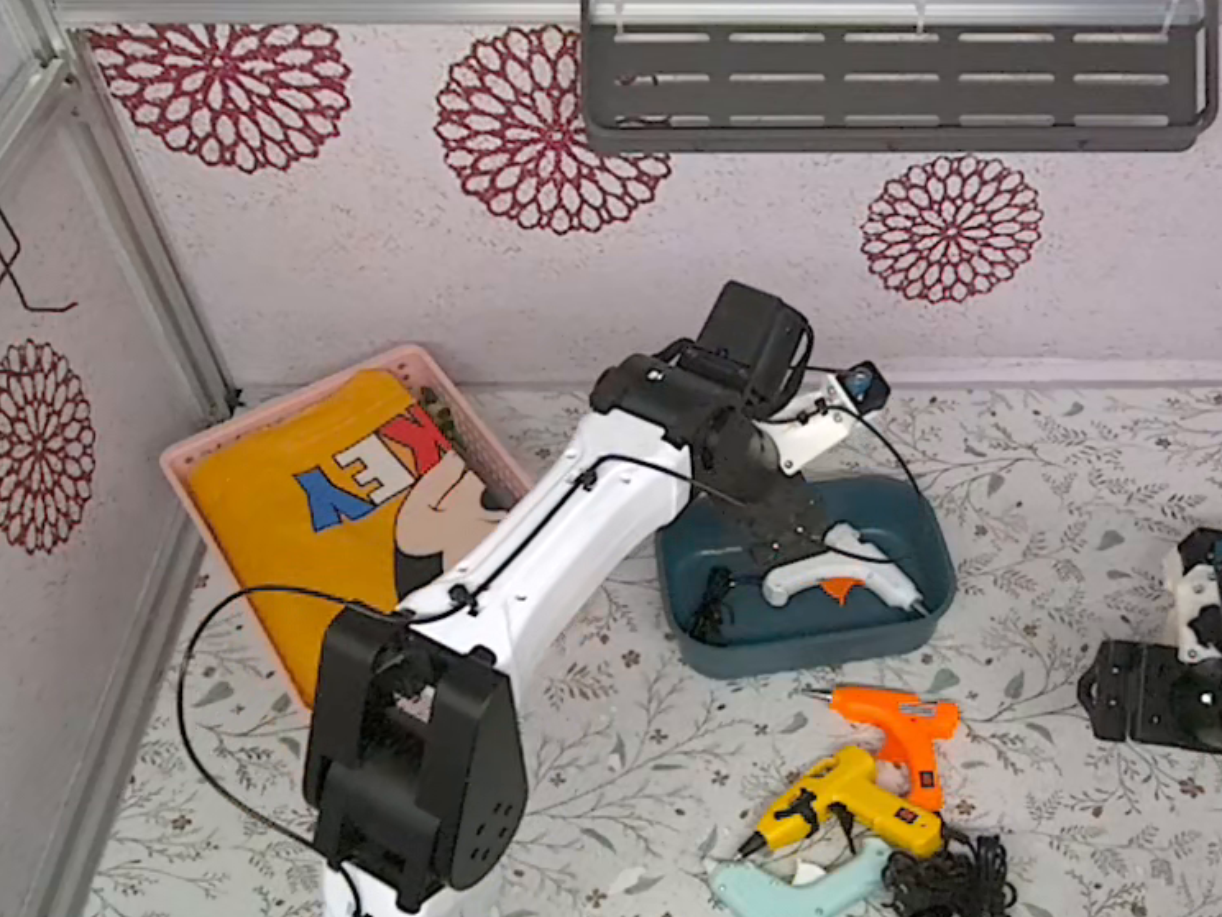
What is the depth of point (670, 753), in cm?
98.6
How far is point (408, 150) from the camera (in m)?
1.07
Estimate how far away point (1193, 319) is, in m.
1.24
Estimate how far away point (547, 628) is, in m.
0.60
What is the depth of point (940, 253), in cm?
117.6
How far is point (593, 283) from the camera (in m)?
1.18
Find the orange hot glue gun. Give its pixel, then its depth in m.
(910, 727), 0.979 m
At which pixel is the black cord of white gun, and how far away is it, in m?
(708, 628), 1.026 m
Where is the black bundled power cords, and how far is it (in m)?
(955, 906), 0.874 m
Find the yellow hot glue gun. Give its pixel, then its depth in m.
(845, 784), 0.940 m
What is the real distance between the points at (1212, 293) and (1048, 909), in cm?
64.1
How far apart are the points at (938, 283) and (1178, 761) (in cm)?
50.7
